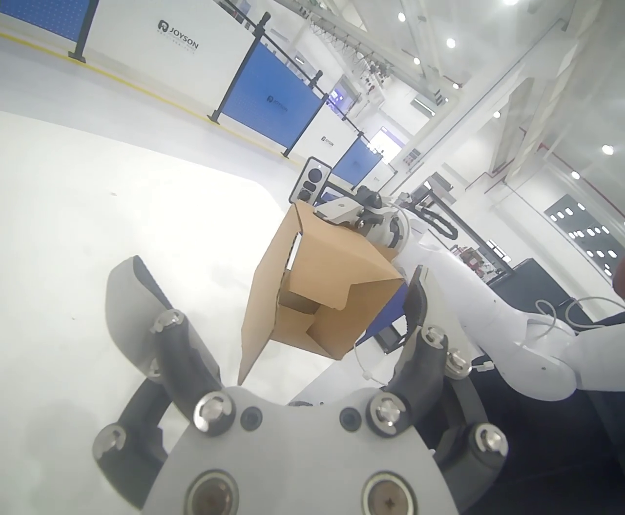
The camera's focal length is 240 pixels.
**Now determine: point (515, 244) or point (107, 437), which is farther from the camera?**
Point (515, 244).

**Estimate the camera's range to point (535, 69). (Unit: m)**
4.013 meters.

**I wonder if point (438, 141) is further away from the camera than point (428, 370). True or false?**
True.

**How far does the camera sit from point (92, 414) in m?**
0.193 meters.

